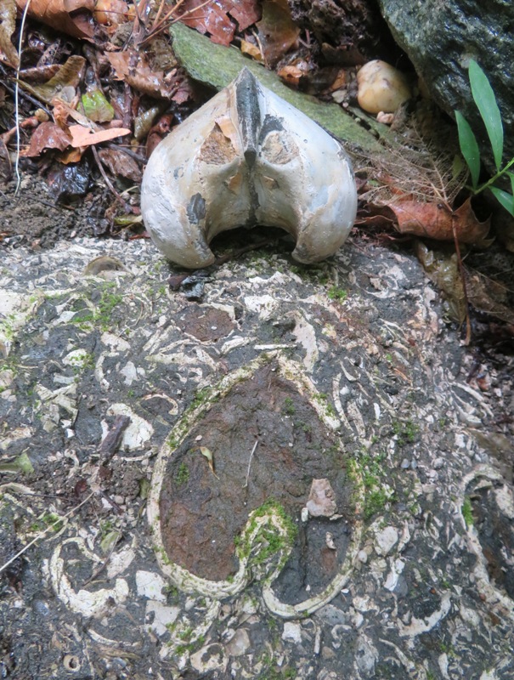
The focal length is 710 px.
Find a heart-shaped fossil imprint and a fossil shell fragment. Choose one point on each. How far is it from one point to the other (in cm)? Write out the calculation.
Heart-shaped fossil imprint: pixel (258, 495), depth ~ 27.7 cm
Fossil shell fragment: pixel (248, 178), depth ~ 29.6 cm
Offset across the image ~ 12.8 cm
Depth offset = 29.6 - 27.7 = 1.9 cm
Total distance = sqrt(offset across the image**2 + depth offset**2) = sqrt(12.8**2 + 1.9**2) = 12.9 cm
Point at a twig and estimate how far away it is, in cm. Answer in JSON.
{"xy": [463, 280], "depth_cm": 34.2}
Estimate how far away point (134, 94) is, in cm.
39.4
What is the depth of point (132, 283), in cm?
32.2
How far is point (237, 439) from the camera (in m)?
0.28
